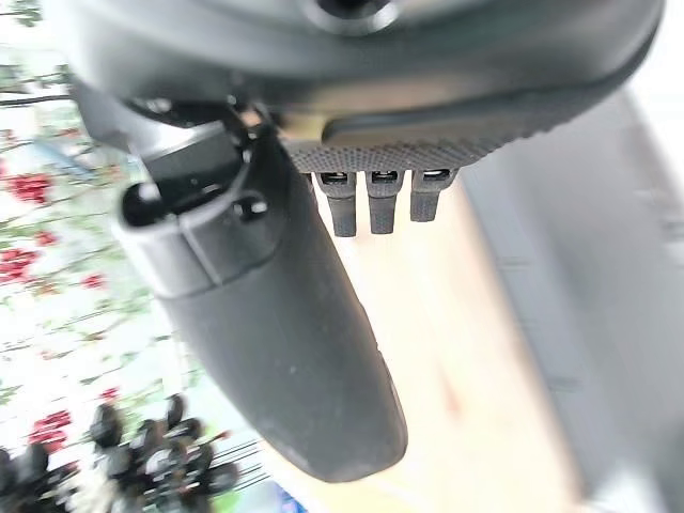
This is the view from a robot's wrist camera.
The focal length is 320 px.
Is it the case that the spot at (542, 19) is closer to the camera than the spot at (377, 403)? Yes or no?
yes
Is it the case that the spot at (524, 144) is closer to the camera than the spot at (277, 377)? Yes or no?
no
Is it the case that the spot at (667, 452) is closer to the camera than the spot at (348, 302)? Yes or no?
no
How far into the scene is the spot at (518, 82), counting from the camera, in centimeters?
5.0
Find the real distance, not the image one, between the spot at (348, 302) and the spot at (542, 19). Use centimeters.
5.8
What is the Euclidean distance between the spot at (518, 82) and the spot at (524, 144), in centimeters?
30.5
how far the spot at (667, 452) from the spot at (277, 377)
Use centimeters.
34.7
